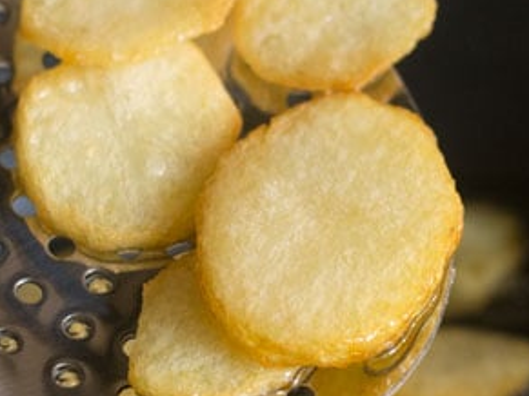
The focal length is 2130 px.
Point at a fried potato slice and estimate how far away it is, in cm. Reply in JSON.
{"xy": [328, 233], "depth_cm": 34.6}
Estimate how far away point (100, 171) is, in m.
0.356
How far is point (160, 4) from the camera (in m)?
0.358
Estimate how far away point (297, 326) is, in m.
0.336
